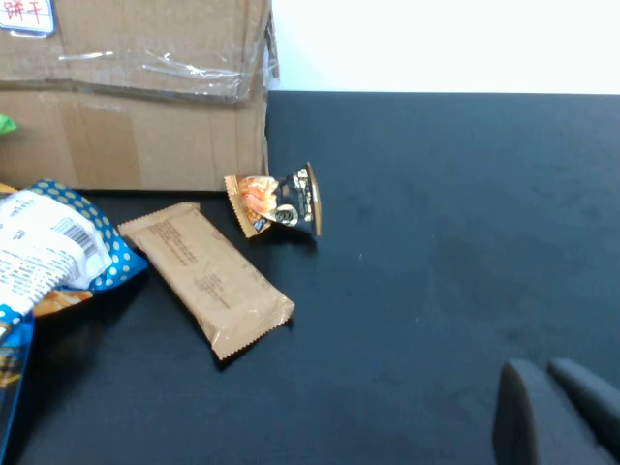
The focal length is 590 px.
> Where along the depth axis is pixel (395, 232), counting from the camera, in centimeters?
~47.7 centimeters.
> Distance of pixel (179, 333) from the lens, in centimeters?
~38.9 centimeters.
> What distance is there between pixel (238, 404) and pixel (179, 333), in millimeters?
~68 millimeters.
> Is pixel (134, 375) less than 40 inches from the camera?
Yes.
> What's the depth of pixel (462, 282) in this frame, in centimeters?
~43.9 centimeters.
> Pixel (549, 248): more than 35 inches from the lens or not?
No.
